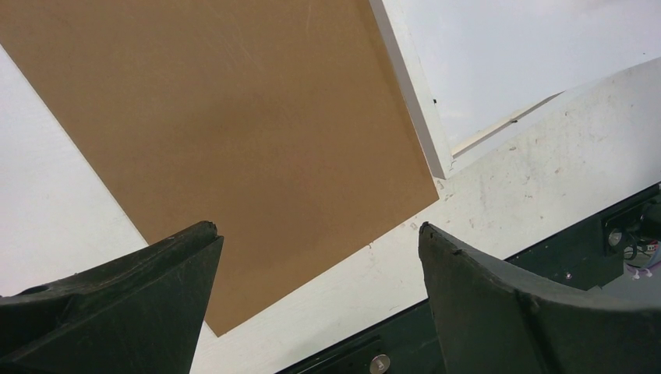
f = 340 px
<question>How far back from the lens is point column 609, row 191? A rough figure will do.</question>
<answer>529mm</answer>
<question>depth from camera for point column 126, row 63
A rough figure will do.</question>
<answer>286mm</answer>
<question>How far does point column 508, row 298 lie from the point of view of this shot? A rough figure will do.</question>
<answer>74mm</answer>
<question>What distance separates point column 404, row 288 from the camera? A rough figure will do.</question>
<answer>436mm</answer>
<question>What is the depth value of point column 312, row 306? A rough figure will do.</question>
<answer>396mm</answer>
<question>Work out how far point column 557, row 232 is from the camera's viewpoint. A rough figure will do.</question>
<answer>509mm</answer>
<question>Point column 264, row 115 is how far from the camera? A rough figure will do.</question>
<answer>332mm</answer>
